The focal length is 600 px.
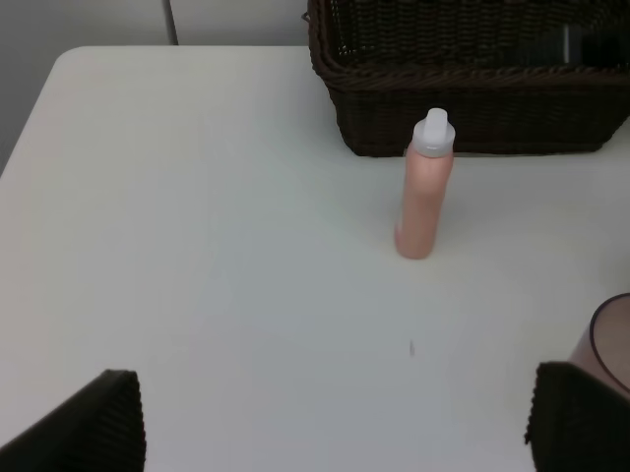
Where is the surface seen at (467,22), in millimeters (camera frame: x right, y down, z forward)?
(147, -218, 603)

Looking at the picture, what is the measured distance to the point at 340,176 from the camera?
0.528 meters

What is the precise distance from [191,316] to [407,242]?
0.554 ft

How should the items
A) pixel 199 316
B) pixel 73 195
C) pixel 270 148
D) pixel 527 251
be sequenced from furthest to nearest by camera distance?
pixel 270 148 → pixel 73 195 → pixel 527 251 → pixel 199 316

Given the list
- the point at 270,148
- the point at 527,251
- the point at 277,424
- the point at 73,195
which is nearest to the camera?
the point at 277,424

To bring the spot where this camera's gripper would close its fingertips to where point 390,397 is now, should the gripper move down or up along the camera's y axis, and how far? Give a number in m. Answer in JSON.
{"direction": "down", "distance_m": 0.073}

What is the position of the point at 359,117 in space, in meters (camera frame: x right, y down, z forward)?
(0.033, -0.102, 0.498)

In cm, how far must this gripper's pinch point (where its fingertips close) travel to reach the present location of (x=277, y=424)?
27.1

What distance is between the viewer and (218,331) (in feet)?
1.387

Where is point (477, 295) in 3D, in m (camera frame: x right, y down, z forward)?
(0.117, 0.042, 0.444)

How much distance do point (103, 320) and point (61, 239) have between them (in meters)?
0.091

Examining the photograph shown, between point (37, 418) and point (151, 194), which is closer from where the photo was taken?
point (37, 418)

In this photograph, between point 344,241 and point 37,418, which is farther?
point 344,241

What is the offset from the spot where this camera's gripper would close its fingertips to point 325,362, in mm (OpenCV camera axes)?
(0, 54, 283)

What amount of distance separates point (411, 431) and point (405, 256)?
14.0 centimetres

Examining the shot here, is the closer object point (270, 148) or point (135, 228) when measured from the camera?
point (135, 228)

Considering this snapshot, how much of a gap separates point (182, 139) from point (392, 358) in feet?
0.956

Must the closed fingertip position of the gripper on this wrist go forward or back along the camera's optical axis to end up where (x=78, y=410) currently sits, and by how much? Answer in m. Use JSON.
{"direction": "back", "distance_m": 0.024}

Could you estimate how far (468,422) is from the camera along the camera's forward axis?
14.95 inches

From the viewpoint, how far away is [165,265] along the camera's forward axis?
0.461 metres

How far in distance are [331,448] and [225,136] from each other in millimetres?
313

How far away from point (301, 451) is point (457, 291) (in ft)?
0.544

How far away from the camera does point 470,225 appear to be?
0.490 m

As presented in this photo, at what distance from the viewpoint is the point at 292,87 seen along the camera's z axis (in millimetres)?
613

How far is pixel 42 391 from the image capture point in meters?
0.392

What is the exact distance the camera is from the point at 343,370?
40.3 cm

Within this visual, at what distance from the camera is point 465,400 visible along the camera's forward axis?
0.389 meters
